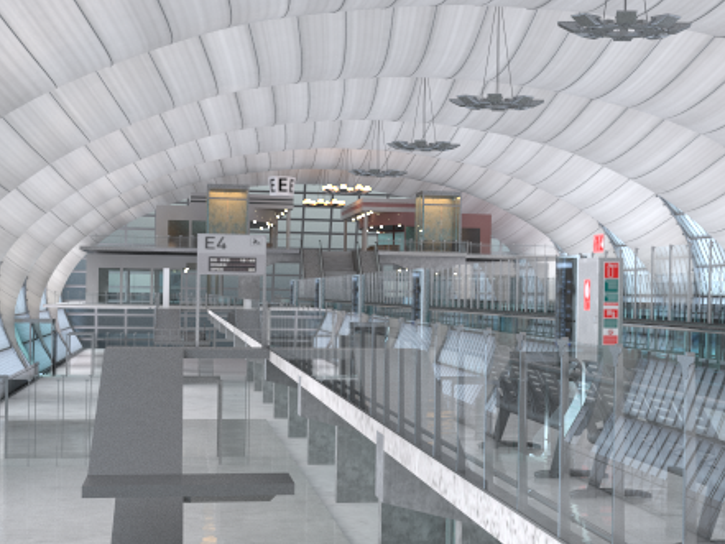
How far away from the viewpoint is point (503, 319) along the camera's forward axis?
101ft

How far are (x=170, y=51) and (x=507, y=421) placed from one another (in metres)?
56.1

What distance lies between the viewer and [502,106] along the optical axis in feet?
202

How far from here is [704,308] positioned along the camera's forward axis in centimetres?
2291

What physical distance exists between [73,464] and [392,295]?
45.1ft

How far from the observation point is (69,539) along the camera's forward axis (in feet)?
122

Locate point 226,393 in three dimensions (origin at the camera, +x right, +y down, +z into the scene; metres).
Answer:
(-4.87, 4.40, 53.50)

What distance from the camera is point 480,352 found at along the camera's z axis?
31.9 feet

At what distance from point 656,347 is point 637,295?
5.96 meters

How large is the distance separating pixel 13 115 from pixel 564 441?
58.2 m

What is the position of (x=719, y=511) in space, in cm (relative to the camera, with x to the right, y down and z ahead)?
(132, 89, 530)

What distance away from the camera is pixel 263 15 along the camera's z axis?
5101cm

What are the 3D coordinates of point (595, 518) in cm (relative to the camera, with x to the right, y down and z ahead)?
(112, 119, 692)

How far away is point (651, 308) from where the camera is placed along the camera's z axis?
25.5m

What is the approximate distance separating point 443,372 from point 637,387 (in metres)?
4.84

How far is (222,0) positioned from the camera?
158 feet

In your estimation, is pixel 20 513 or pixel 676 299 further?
pixel 20 513

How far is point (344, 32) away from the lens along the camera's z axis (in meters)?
64.5

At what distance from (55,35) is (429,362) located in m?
36.9
